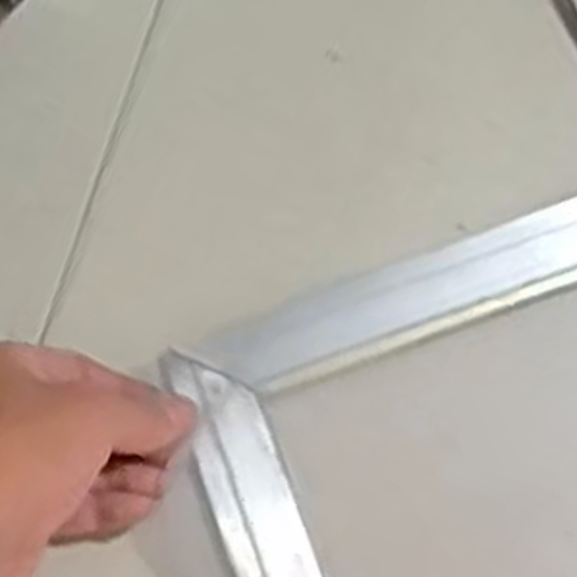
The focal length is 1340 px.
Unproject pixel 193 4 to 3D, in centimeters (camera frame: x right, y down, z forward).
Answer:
(-4.0, -12.0, 56.0)

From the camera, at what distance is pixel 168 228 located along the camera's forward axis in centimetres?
53.3

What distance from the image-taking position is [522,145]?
0.539 meters

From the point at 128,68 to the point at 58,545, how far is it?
0.195 meters

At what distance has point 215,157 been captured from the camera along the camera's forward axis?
540 millimetres

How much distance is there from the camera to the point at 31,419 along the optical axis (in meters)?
0.418

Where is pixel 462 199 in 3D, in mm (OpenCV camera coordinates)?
(70, -36, 537)

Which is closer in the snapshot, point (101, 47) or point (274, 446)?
point (274, 446)

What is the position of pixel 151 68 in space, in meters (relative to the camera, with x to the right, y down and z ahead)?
(-0.057, -0.091, 0.551)

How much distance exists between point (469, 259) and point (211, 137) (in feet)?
0.379

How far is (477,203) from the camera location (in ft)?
1.753

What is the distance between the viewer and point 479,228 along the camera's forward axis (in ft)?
1.744

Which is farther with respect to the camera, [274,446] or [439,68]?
[439,68]

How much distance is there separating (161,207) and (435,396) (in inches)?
5.19

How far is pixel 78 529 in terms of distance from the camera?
0.484 m

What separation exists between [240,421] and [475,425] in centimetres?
9.1

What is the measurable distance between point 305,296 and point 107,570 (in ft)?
0.421

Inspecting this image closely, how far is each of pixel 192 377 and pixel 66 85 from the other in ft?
0.447

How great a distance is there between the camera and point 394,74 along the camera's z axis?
0.552m

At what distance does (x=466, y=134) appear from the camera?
0.544 meters
